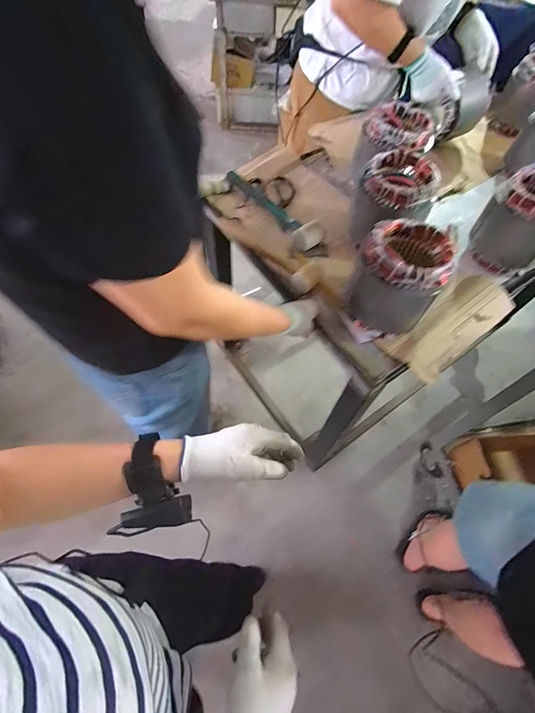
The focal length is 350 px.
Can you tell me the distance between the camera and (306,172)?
3.067ft

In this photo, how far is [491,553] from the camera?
22.30 inches

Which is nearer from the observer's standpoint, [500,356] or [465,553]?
[465,553]

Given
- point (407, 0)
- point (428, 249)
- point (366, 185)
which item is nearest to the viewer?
point (428, 249)

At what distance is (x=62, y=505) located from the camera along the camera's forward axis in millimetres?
344

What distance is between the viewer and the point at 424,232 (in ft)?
1.95

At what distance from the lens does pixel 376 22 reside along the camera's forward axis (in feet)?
2.94

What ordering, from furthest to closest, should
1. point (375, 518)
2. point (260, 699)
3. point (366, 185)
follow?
point (375, 518), point (366, 185), point (260, 699)

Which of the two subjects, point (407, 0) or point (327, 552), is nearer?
point (407, 0)

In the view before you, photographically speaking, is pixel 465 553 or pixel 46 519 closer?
pixel 46 519

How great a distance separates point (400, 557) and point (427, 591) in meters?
0.12

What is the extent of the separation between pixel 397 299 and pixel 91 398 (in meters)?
1.43

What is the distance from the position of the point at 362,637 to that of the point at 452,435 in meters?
0.73

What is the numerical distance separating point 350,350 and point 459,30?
1.09m

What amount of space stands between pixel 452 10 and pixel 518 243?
0.70 metres

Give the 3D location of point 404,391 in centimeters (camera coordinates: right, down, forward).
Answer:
(52.6, 13.5, 133.1)

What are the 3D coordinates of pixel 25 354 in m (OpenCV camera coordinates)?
(-1.111, -0.007, 1.594)

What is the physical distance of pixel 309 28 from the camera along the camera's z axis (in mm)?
1026

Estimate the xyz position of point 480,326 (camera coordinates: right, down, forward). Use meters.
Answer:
(0.410, -0.057, 0.669)

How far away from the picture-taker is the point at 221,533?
120.9cm

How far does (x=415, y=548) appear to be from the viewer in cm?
122.1

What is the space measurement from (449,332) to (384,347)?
12.7cm

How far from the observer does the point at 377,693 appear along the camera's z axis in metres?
1.07
